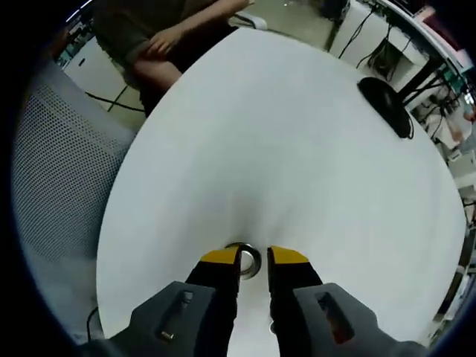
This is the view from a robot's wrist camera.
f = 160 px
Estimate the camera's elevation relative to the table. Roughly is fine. roughly 14cm
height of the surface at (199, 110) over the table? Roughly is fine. roughly 0cm
